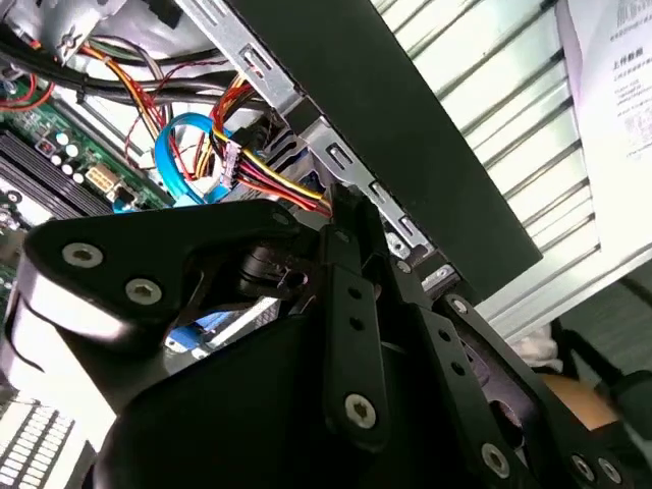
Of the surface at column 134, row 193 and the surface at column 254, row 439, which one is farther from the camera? the surface at column 134, row 193
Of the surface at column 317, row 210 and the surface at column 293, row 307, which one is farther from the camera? the surface at column 317, row 210
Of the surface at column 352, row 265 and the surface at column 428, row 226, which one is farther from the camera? the surface at column 428, row 226
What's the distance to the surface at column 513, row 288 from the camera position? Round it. about 0.43 m
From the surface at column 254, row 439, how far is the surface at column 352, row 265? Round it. about 0.06 m
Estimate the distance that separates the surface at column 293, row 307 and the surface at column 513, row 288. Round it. about 0.38 m
